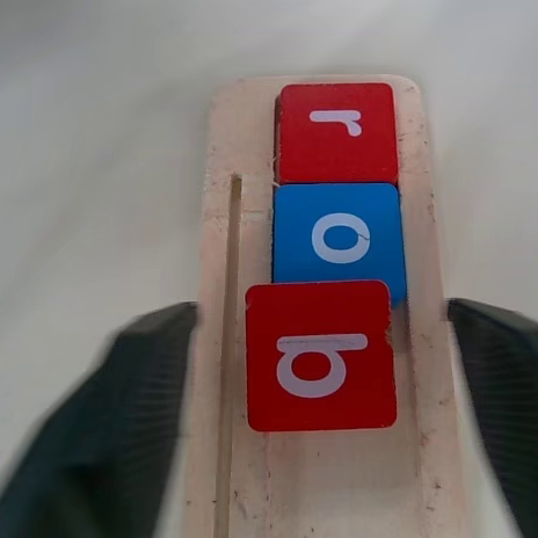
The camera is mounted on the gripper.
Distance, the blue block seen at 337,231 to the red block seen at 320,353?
Approx. 31 mm.
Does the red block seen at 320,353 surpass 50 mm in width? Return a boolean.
False
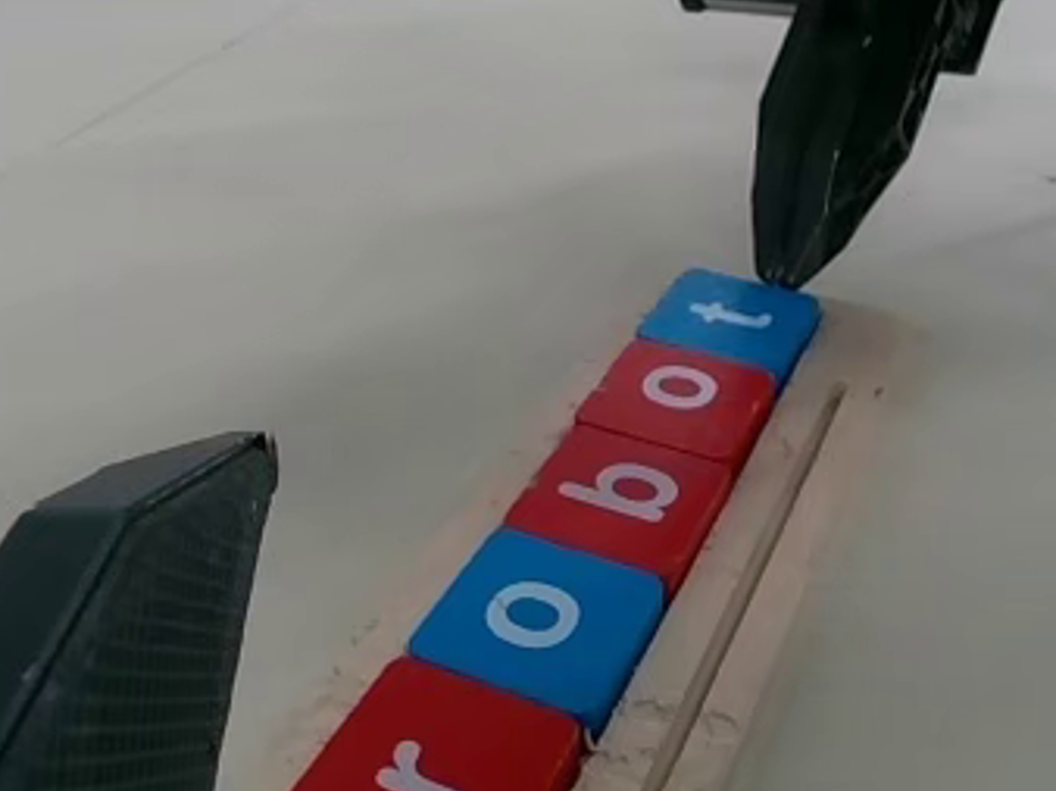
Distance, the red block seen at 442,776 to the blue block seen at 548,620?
Approx. 30 mm.
